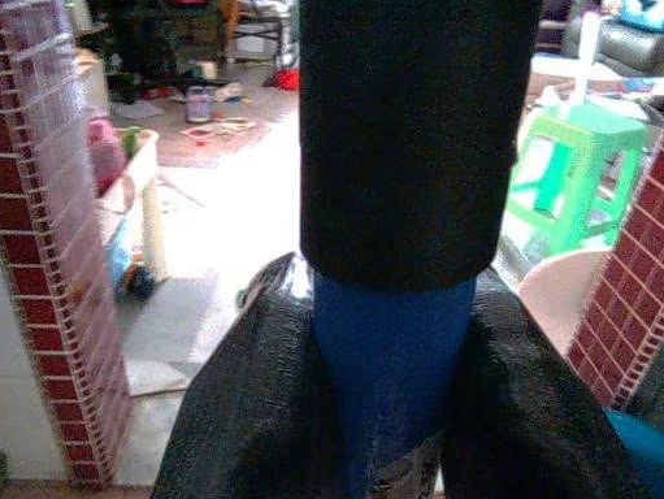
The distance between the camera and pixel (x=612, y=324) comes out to 90.9cm.
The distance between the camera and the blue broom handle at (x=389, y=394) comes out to 6.8cm.
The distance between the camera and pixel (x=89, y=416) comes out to 80.5cm.
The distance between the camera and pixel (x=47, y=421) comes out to 81.7cm.
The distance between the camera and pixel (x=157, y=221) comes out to 128.9cm.
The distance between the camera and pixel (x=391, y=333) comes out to 6.3cm.
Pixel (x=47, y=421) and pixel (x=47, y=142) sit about 45.9cm from each other.
